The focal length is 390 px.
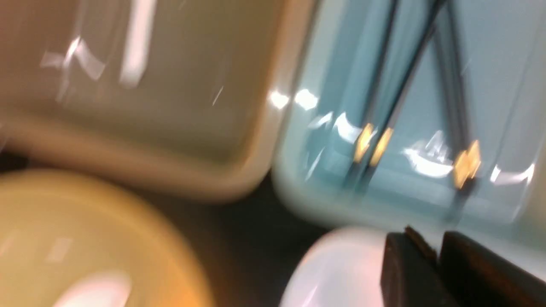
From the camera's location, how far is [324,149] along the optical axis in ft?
1.057

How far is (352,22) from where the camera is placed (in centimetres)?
31.2

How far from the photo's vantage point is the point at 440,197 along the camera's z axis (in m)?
0.317

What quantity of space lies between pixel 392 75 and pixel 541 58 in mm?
118

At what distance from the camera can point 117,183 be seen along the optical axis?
1.072ft

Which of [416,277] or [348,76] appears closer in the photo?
[416,277]

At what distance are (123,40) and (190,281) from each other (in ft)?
0.668

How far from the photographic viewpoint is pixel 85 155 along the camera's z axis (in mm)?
295

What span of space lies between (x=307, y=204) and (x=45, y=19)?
10.31 inches

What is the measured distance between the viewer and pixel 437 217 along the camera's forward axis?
1.040 feet

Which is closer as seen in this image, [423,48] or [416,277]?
[416,277]

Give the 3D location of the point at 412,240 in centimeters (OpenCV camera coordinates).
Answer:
(4.0, 2.4, 11.1)

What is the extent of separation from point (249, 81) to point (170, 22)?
0.083 m

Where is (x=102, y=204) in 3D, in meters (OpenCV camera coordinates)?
(-0.124, 0.034, 0.284)

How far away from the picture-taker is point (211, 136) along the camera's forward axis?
321mm

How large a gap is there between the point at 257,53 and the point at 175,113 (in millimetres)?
84

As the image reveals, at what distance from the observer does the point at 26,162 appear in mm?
330

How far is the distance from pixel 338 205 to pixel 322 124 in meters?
0.068

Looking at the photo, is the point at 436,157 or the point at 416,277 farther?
the point at 436,157

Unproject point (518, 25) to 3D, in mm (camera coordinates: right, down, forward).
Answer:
(198, -106, 311)

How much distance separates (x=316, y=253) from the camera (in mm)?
308
